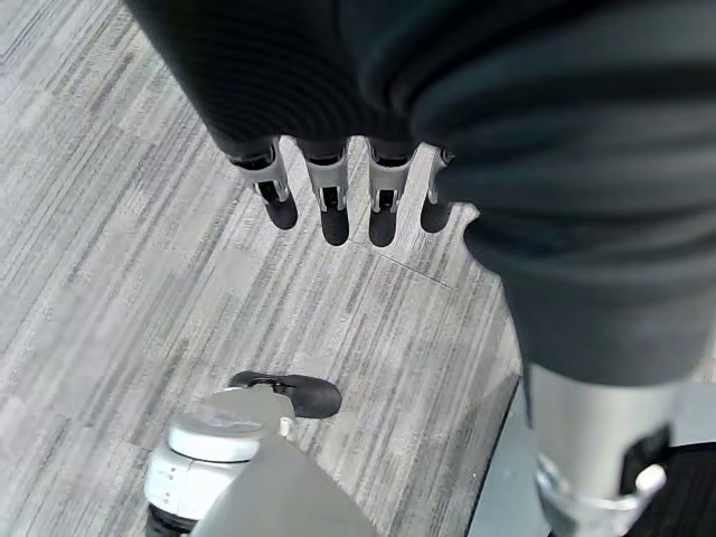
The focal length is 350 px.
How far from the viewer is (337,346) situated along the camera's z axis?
585 millimetres

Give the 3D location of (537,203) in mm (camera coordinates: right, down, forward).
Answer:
(24, -12, 48)

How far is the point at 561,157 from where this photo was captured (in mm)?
42

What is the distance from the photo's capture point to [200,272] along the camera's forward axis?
57.2 centimetres

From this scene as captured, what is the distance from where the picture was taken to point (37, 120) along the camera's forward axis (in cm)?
56.5

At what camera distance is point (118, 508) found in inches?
20.55

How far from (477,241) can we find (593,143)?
0.026 meters

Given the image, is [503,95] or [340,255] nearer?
[503,95]

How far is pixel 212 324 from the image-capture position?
56.5 cm

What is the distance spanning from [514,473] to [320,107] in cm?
57.2

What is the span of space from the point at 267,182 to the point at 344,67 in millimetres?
103

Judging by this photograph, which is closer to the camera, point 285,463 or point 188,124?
point 285,463

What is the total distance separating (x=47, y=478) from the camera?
0.511 meters

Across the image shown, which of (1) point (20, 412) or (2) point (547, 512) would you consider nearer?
(2) point (547, 512)

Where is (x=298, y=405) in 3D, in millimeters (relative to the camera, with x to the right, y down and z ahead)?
(-103, 178, 532)

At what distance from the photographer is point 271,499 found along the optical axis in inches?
6.92

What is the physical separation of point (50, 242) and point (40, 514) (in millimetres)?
410
